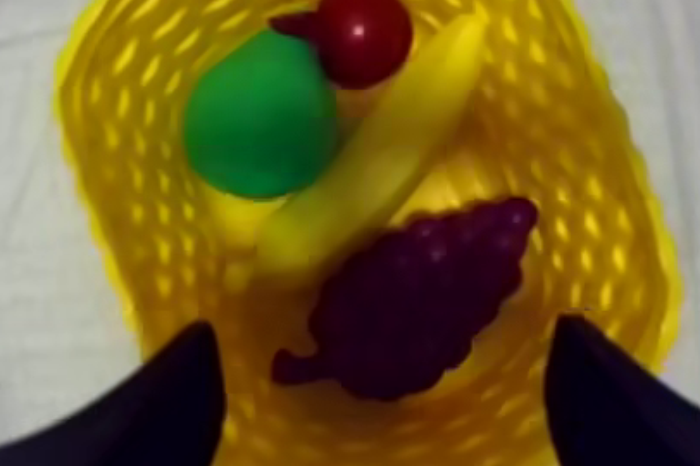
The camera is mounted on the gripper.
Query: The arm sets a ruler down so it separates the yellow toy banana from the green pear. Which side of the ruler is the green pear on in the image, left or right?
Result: left
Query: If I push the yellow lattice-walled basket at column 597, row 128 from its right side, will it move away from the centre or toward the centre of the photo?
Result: toward the centre
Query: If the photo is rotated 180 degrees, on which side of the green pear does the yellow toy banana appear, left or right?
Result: left
